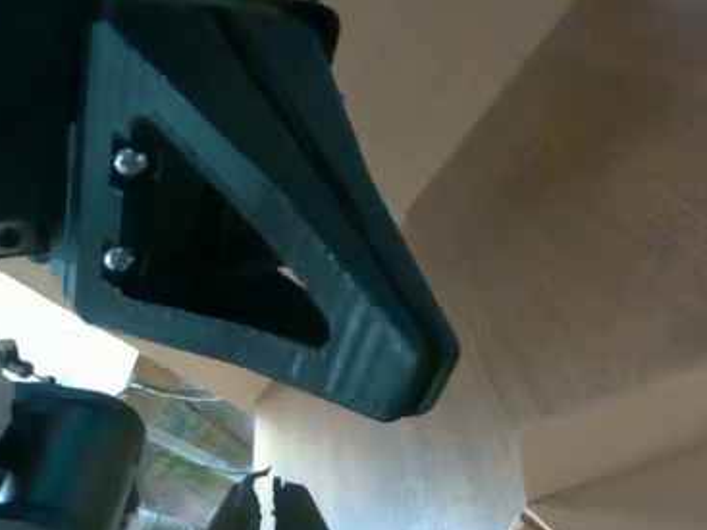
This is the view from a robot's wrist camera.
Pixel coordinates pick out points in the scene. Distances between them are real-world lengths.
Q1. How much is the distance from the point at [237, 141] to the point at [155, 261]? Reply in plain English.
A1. From the point at [237, 141] to the point at [155, 261] it is 40 millimetres.

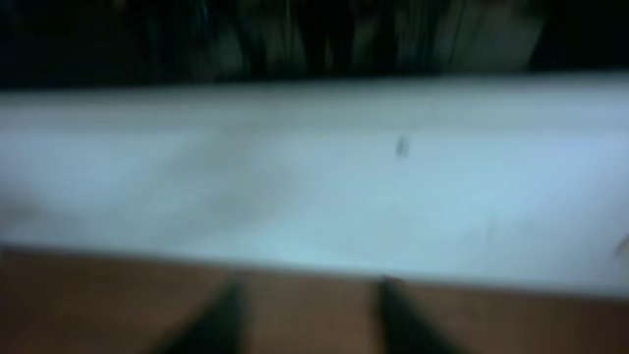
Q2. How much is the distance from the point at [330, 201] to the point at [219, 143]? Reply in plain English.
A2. From the point at [330, 201] to the point at [219, 143] it is 192 millimetres.

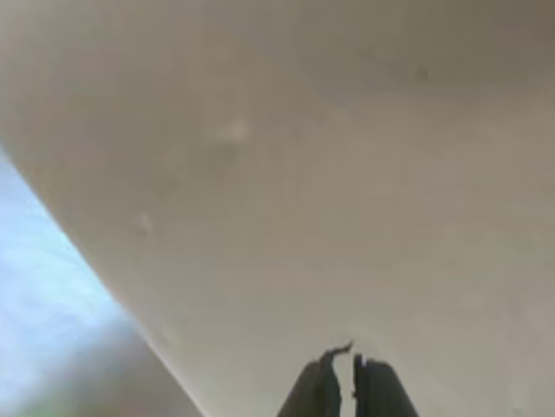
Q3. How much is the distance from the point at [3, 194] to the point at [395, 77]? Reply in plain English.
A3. From the point at [3, 194] to the point at [395, 77] it is 331 millimetres.

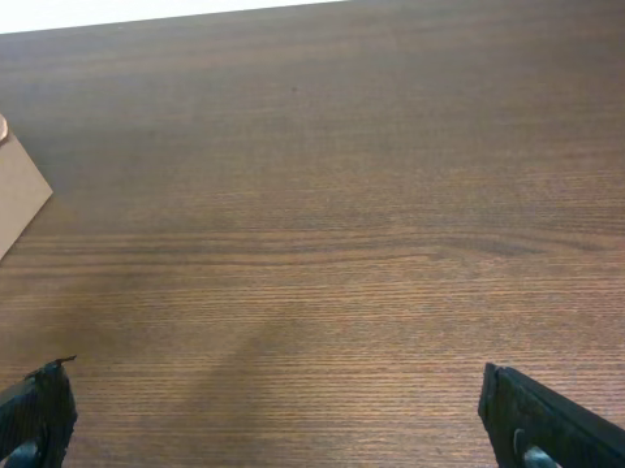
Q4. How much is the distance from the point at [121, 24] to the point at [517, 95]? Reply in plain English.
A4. From the point at [121, 24] to the point at [517, 95] it is 487 millimetres.

